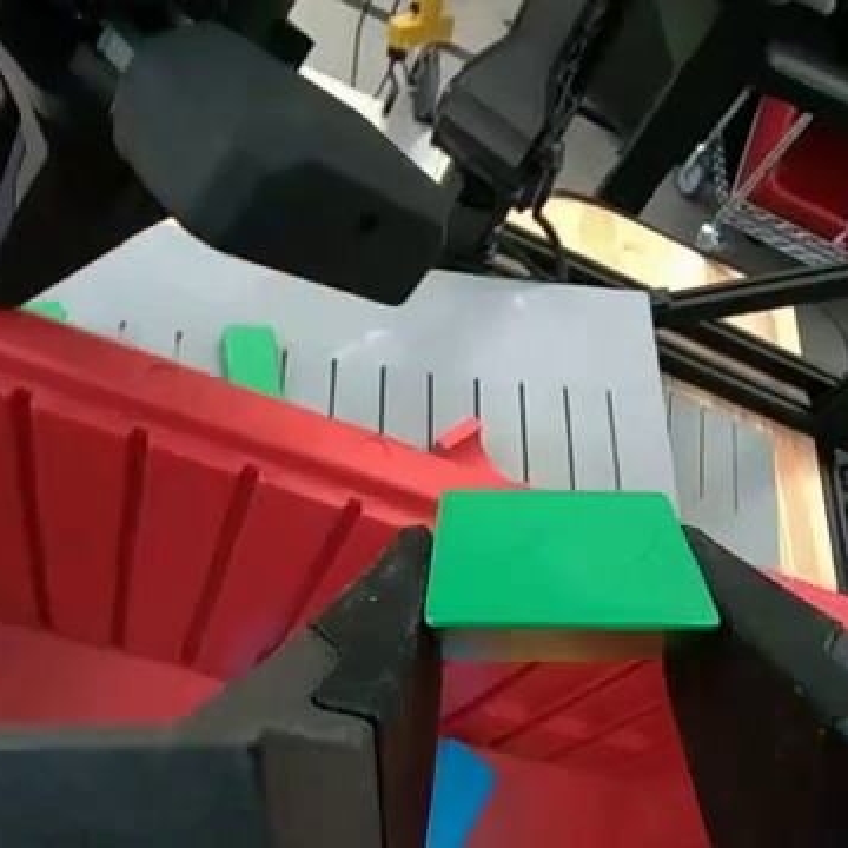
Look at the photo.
### Measure longest side of the green block @ (564, 580). [centimeters]
Probably 3.1 cm.

